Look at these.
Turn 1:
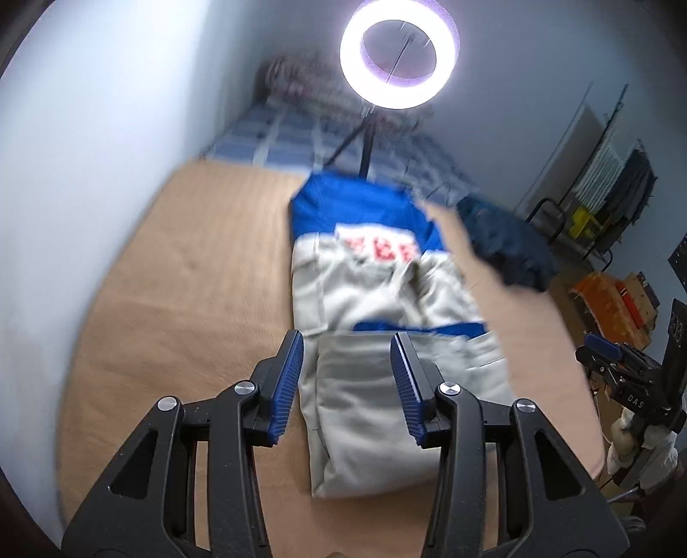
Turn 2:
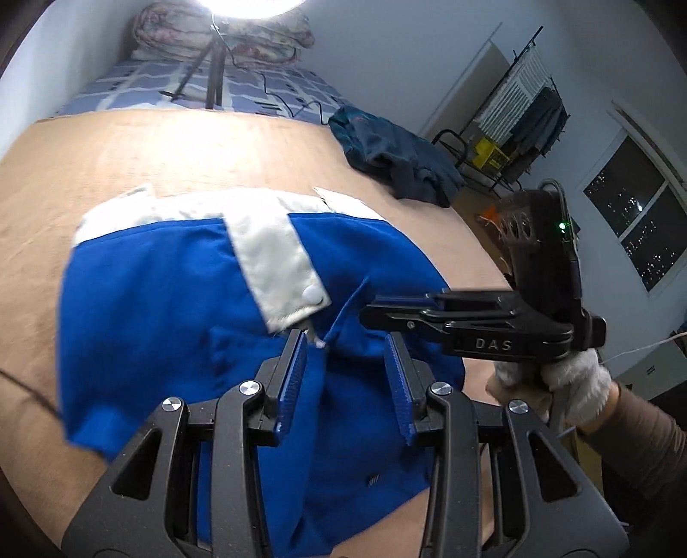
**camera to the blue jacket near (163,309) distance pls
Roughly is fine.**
0.14 m

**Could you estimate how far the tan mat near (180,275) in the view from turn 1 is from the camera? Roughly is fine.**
0.31 m

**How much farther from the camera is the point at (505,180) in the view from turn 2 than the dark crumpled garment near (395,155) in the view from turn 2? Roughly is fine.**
2.06 m

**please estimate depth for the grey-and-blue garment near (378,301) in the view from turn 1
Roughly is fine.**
0.35 m

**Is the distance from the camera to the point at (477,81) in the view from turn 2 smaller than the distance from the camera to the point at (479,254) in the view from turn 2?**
no

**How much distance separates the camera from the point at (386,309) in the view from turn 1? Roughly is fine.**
0.35 m

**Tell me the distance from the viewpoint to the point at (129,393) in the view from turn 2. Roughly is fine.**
0.11 m

